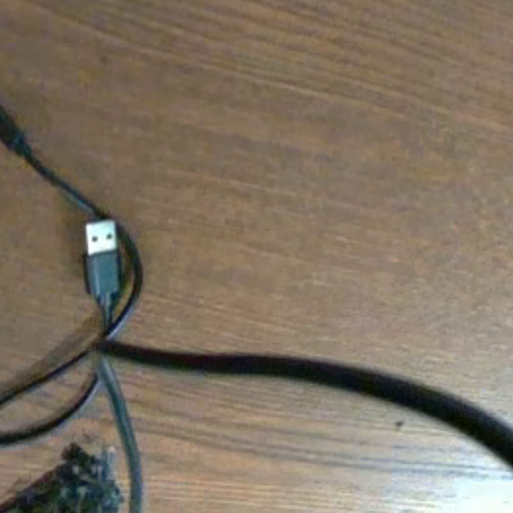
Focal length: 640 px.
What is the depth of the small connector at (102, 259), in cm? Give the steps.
Actual size ≈ 3.5 cm
Endpoints: (102, 220), (102, 306)
Apparent size = 306 − 220 = 86 px
Depth = focal length × actual size / apparent size = 640 × 3.5 / 86 = 26.0 cm
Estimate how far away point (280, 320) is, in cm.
28.2
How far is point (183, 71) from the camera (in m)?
0.263
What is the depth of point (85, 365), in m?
0.263
